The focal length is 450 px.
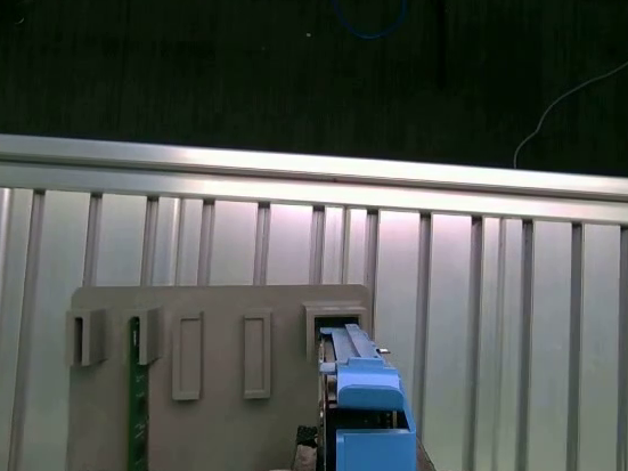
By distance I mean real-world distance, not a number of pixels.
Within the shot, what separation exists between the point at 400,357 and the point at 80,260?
23.7cm

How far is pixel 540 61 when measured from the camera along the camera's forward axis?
1171 mm

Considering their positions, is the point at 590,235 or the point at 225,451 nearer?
the point at 225,451

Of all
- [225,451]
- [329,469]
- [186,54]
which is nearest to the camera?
[329,469]

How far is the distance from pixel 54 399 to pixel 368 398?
288mm

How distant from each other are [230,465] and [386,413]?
0.24 m

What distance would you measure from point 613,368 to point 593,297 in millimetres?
57

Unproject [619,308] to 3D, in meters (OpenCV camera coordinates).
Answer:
(0.235, 0.056, 0.332)

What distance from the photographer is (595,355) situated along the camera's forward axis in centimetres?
32.7

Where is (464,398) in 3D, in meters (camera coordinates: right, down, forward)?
(0.111, 0.120, 0.323)

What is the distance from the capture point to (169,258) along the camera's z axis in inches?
12.71

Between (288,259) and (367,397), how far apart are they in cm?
21.7

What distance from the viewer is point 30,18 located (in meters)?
1.14

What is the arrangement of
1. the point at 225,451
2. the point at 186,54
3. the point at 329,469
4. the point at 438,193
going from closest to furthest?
the point at 329,469 < the point at 225,451 < the point at 438,193 < the point at 186,54

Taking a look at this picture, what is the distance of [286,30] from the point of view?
3.776 ft

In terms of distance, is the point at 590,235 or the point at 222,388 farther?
the point at 590,235

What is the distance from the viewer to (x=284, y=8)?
115.6cm

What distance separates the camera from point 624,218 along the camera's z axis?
0.34 meters

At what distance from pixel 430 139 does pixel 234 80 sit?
20.17 inches

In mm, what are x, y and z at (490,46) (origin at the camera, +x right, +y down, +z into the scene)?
(464, -497, 1168)

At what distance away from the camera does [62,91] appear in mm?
1126

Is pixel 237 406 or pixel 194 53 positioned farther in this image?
pixel 194 53

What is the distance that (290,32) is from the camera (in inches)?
45.30
